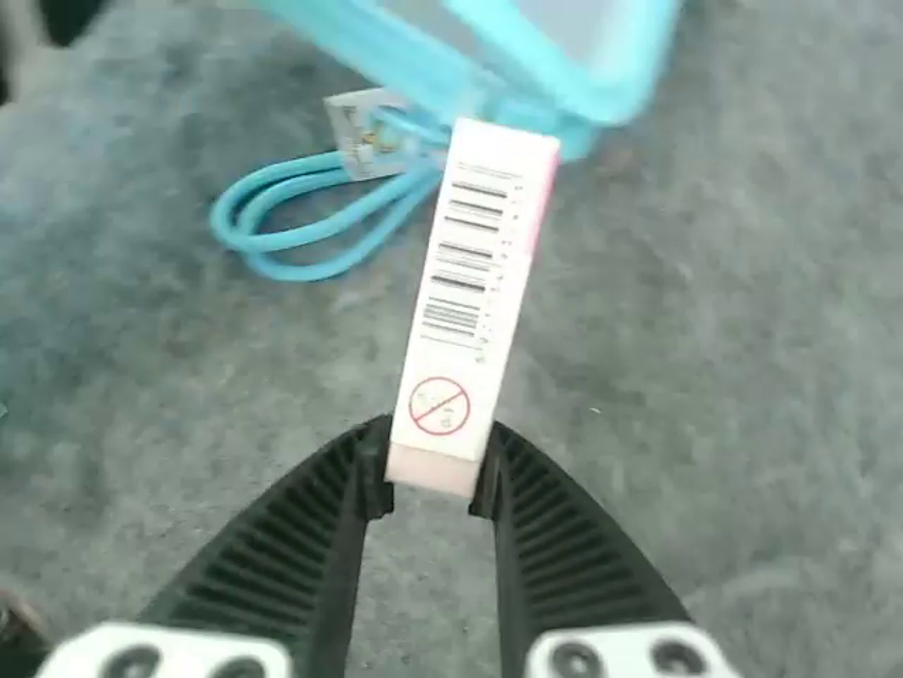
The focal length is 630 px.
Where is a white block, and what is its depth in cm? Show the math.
Position in the image: (466, 297)
Endpoints: (430, 488), (508, 129)
Apparent size = √((508 − 430)² + (488 − 129)²) = 367 px
Actual size ≈ 6.4 cm
Distance = focal length × actual size / apparent size = 630 × 6.4 / 367 = 11.0 cm
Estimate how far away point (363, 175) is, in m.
0.228
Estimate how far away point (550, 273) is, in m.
0.237
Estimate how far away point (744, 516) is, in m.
0.249
